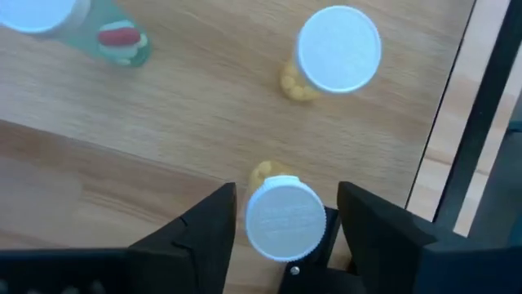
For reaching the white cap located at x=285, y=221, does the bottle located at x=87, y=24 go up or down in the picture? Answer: Down.
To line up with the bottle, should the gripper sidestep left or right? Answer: Left.
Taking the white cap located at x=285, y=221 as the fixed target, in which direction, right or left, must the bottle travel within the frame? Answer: Right.
